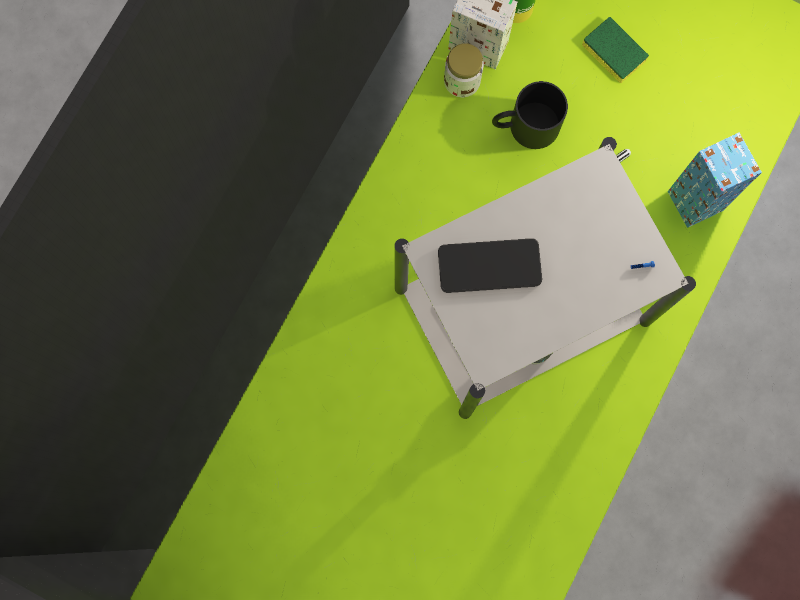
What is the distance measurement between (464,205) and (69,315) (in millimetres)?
680

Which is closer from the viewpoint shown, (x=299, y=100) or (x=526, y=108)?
(x=526, y=108)

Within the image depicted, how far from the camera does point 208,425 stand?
2756 mm

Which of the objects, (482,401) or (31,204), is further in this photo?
(482,401)

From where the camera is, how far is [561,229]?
169.8 cm

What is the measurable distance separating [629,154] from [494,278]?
48.4cm

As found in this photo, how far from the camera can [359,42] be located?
265.0 centimetres

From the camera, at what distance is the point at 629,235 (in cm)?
169.6

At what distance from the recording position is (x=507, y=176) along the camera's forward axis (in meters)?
2.02

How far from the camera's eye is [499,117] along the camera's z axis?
1963 millimetres

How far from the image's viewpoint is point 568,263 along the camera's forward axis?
1.69 metres

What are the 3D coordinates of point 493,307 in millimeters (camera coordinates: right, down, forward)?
(133, 11, 1675)

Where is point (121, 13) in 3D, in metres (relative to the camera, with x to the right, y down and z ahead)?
(-0.346, -0.356, 1.463)

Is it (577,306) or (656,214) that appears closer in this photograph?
(577,306)

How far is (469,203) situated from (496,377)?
1.478 feet

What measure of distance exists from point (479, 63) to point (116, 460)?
1.12 metres

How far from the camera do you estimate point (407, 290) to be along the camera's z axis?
1977mm
